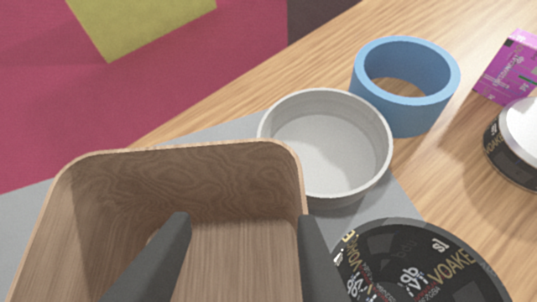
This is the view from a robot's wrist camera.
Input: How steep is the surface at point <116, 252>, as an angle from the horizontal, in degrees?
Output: 90
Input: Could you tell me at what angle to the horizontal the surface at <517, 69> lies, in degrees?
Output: 90
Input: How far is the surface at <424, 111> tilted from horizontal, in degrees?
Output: 90
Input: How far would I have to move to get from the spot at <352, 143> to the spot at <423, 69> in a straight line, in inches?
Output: 4
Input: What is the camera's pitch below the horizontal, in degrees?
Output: 57
